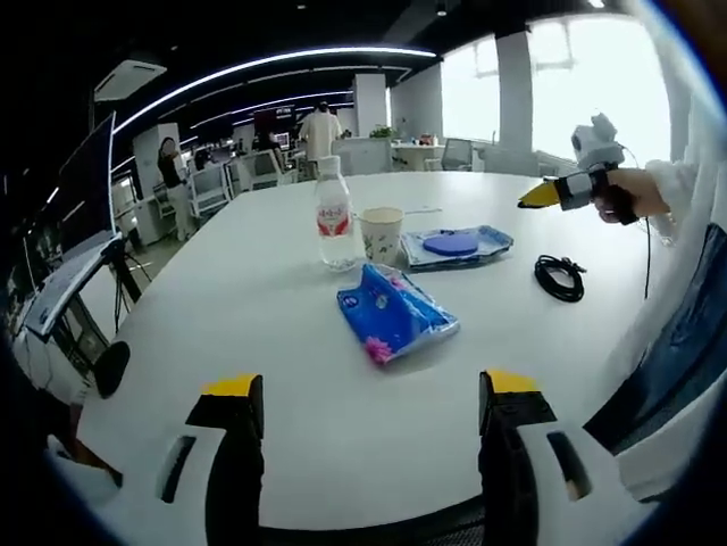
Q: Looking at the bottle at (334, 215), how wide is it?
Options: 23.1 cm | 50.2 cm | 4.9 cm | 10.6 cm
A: 4.9 cm
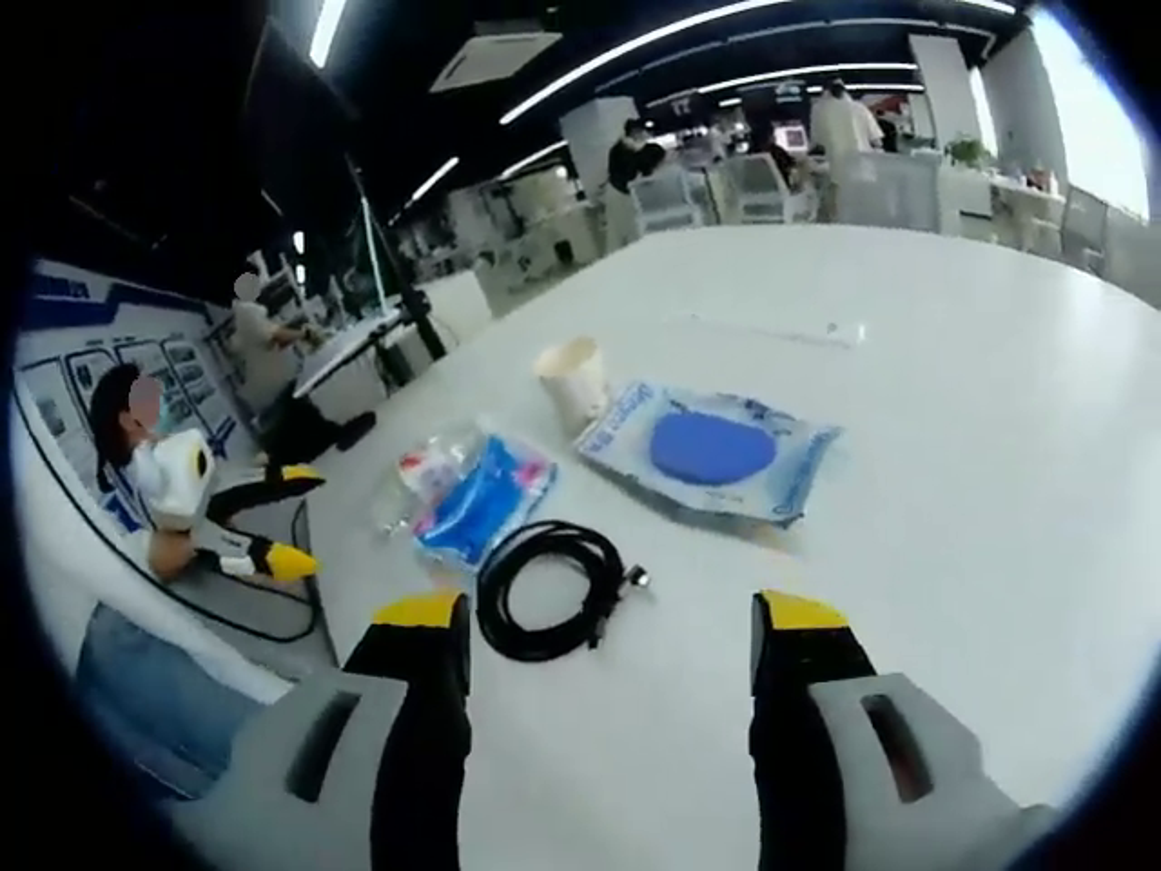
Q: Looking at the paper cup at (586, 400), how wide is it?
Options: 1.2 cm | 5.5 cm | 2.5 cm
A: 5.5 cm
